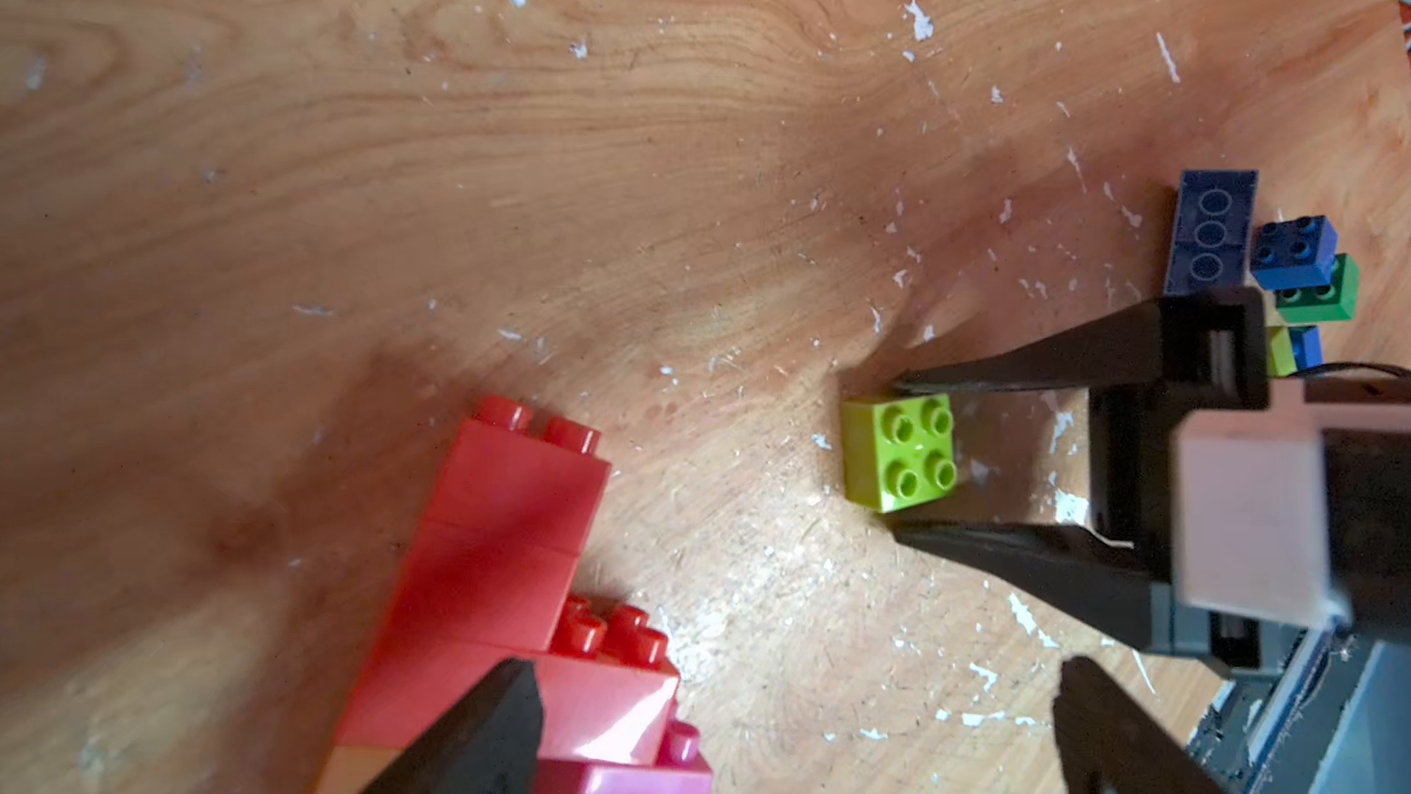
Is it wrong to say that the dark blue brick at (1217, 194) sits right of the lime brick at (902, 471) from the camera's point of view?
A: yes
B: no
B: no
If the photo is rotated 180 degrees, on which side of the lime brick at (902, 471) does the dark blue brick at (1217, 194) appear, left or right?
A: right
B: left
B: left
Using top-left origin pixel coordinates, which of the lime brick at (902, 471) or the dark blue brick at (1217, 194) has the minimum vertical coordinate?
A: the dark blue brick
B: the lime brick
A: the dark blue brick
